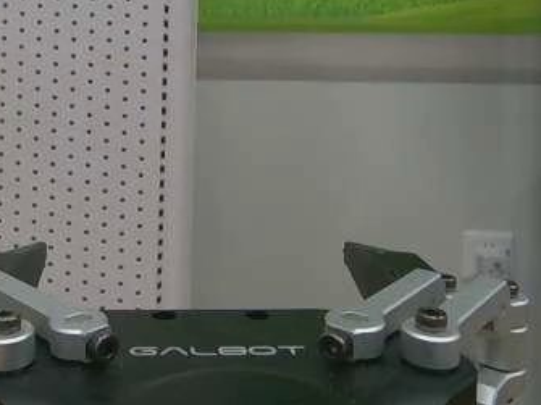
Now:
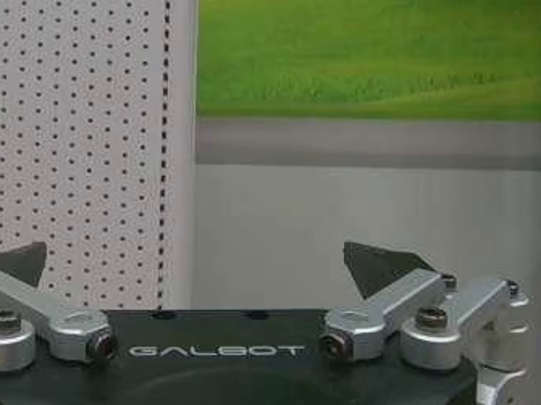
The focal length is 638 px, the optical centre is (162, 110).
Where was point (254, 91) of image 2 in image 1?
[256, 6]
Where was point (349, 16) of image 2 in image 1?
out of view
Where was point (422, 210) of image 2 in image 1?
[424, 124]
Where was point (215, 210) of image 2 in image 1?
[217, 126]
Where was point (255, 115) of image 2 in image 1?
[257, 30]
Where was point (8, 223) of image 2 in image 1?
[11, 68]
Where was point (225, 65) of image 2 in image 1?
out of view
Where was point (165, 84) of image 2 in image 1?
out of view
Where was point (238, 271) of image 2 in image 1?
[240, 188]
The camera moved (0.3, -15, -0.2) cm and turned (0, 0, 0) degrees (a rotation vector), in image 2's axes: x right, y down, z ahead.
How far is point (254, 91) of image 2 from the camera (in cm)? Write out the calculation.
Match in image 1: (256, 6)
Lens distortion: small
Corrected for the turn = (256, 6) rotated by (0, 0, 0) degrees = (256, 6)
Disparity in y = 6 - 91 = -85 px
Pixels from centre = 6 - 110 = -104 px
Depth = (focal length · move down - pixels from centre · move ahead) / disparity = (638 · (-15) - (-104) · (-0.2)) / (-85) = (-9570 - 20.8) / (-85) = -9590.8 / (-85) = 112.8 cm
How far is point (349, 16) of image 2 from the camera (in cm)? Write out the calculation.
Match in image 1: out of view, so can't triangulate
Depth by eye ≈ 111.6 cm
